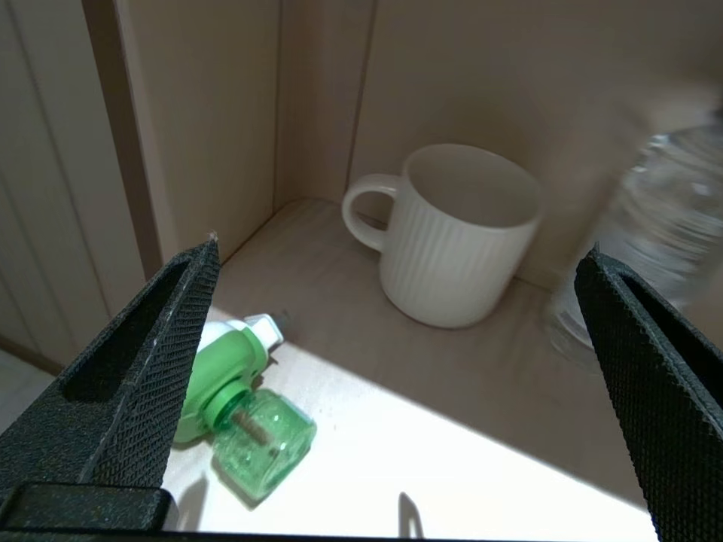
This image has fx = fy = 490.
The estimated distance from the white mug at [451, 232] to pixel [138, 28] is 184 millimeters.
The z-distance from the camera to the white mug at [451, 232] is 286 millimeters.
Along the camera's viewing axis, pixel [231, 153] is 302 millimeters out.
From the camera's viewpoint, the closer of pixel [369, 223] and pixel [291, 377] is pixel [291, 377].
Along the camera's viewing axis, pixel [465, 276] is 306 millimeters out.
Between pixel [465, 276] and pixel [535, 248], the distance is 89 millimeters.
